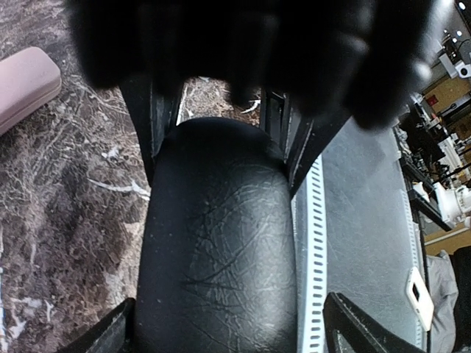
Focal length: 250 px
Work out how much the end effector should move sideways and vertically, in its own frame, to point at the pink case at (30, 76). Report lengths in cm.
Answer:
20.4 cm to the left; 10.4 cm up
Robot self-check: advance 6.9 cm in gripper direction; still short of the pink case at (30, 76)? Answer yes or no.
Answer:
yes
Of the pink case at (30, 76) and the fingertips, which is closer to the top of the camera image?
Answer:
the pink case at (30, 76)
